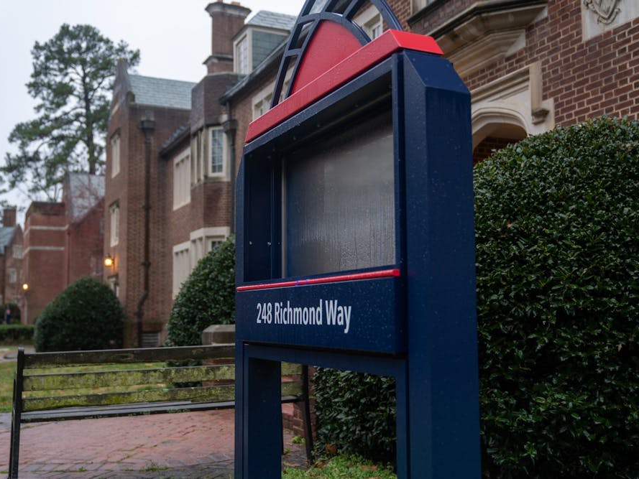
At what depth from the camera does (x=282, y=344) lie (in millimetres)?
3070

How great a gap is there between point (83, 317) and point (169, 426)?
1607 cm

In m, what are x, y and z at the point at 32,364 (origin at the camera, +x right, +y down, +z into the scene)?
(-2.33, 1.02, 5.58)

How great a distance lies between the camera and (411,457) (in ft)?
7.41

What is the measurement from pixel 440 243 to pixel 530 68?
20.3 feet

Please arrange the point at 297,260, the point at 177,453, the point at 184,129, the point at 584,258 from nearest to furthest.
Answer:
the point at 297,260 < the point at 584,258 < the point at 177,453 < the point at 184,129

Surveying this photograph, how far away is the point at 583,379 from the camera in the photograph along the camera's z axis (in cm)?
406

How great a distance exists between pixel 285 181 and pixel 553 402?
1993 mm

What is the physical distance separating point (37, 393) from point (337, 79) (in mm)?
10639

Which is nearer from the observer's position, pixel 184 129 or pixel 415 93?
pixel 415 93

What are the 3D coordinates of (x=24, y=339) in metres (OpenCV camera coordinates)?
(-15.31, 5.19, 35.68)

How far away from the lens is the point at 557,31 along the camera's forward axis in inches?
295

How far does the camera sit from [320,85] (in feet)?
9.81

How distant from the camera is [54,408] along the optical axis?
5.57 metres

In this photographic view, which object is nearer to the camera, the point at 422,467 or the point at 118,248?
the point at 422,467

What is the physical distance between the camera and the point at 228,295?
34.0 feet

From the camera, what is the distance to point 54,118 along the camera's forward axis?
47.1 meters

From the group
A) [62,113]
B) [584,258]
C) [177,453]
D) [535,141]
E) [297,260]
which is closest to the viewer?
[297,260]

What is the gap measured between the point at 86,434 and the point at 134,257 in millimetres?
17685

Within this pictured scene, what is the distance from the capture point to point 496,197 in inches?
185

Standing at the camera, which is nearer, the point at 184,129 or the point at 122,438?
the point at 122,438

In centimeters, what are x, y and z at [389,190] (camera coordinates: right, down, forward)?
(27, -19, 270)

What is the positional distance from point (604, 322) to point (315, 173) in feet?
6.39
